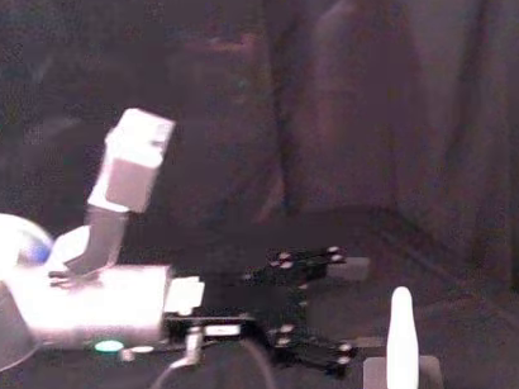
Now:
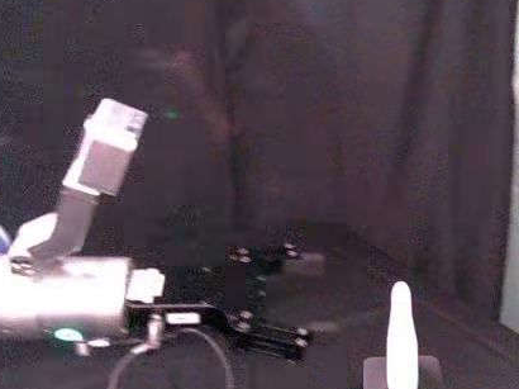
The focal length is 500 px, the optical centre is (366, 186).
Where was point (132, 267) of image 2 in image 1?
[171, 276]
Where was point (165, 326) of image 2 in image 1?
[204, 338]
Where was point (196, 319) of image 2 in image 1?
[236, 331]
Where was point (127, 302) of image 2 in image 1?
[165, 314]
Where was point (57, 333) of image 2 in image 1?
[97, 345]
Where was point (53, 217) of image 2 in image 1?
[86, 231]
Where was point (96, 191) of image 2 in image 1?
[124, 208]
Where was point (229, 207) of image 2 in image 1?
[279, 192]
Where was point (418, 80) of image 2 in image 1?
[474, 56]
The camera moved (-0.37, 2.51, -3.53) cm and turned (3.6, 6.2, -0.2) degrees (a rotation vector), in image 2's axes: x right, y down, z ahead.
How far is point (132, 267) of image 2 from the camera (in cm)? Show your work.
In image 1: (171, 276)
Lens distortion: small
With the camera's turn undone = (171, 276) rotated by (-3.6, -6.2, 0.2) degrees = (102, 314)
Disparity in y = 314 - 267 = 47 px
Pixels from centre = 314 - 186 = 128 px
Depth = (focal length * move down - pixels from centre * move ahead) / disparity = (500 * 2.51 - 128 * (-3.53)) / 47 = (1255 - (-451.84)) / 47 = 1706.84 / 47 = 36.3 cm
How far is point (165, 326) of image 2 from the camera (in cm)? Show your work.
In image 1: (204, 338)
Lens distortion: small
With the camera's turn undone = (204, 338) rotated by (-3.6, -6.2, 0.2) degrees = (137, 380)
Disparity in y = 380 - 326 = 54 px
Pixels from centre = 380 - 186 = 194 px
Depth = (focal length * move down - pixels from centre * move ahead) / disparity = (500 * 2.51 - 194 * (-3.53)) / 54 = (1255 - (-684.82)) / 54 = 1939.82 / 54 = 35.9 cm
